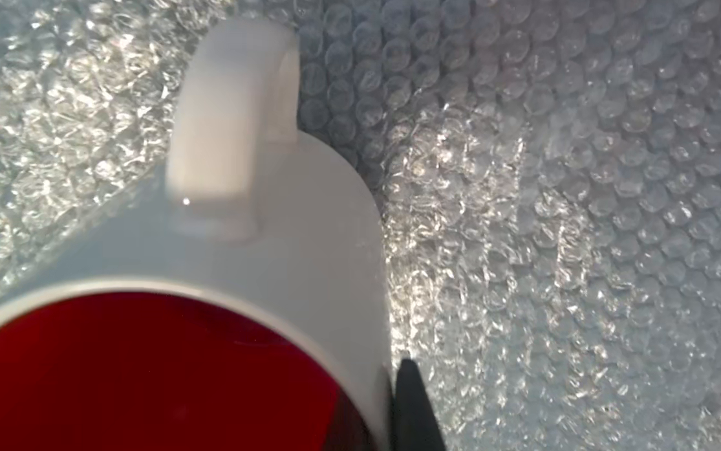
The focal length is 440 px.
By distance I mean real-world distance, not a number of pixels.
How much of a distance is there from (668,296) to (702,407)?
0.053 metres

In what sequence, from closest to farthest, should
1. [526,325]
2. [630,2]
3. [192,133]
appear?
[192,133], [630,2], [526,325]

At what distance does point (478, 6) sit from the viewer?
12.1cm

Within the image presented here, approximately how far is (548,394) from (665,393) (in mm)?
46

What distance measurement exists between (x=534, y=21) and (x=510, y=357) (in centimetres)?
11.6

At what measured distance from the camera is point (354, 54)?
12.8cm

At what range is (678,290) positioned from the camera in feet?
0.529

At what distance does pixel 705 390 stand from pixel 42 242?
252 millimetres

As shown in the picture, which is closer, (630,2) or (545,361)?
(630,2)

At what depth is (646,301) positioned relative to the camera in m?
0.164

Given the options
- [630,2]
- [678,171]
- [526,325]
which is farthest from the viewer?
[526,325]

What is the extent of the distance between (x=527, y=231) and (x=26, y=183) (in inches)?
6.64

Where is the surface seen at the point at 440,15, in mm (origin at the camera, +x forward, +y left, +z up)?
(122, -24, 59)

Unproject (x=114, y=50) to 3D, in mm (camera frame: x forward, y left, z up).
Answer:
(126, 74, 49)

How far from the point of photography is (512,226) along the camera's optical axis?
6.00 inches

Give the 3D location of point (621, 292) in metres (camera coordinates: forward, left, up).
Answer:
(0.162, -0.095, -0.021)

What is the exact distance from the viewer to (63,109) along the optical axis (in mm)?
134

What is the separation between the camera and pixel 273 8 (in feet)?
0.399

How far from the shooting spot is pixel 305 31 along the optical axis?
0.125 meters

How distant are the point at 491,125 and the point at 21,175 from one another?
0.154 meters

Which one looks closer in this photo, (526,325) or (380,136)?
(380,136)

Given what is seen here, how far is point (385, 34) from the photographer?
0.125 metres

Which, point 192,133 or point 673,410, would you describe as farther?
point 673,410
